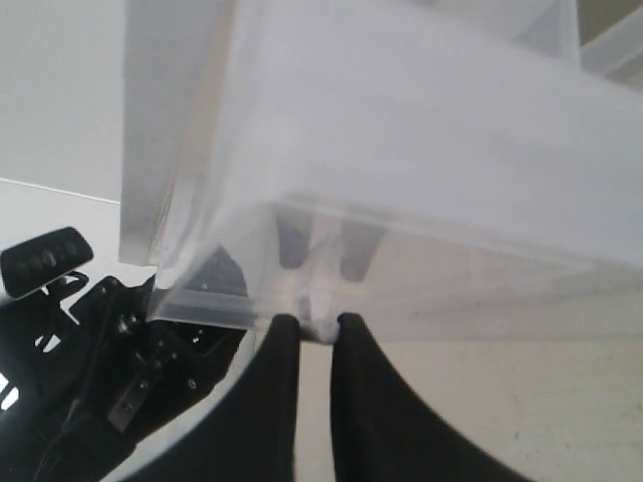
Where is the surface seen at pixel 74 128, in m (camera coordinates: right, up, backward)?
(-0.318, 0.117, -0.650)

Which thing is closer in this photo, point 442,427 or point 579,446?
point 442,427

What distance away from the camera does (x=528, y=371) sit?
0.288 metres

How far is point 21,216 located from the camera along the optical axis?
0.757 m

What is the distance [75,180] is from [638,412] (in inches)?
30.50

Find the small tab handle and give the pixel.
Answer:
[312,306]

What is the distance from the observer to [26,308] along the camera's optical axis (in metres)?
0.231

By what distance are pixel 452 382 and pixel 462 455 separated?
12.05 inches

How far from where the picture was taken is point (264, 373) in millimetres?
89

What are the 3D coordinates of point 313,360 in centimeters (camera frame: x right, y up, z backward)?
(-0.6, -16.9, -58.4)

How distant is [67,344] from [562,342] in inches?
9.89

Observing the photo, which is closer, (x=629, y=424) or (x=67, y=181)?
(x=629, y=424)

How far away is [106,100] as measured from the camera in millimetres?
599

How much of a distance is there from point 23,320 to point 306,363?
414 mm

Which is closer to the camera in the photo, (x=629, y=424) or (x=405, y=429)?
(x=405, y=429)

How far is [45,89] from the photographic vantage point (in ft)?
1.890

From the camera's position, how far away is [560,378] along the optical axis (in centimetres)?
26.7

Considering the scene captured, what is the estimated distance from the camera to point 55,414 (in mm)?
220
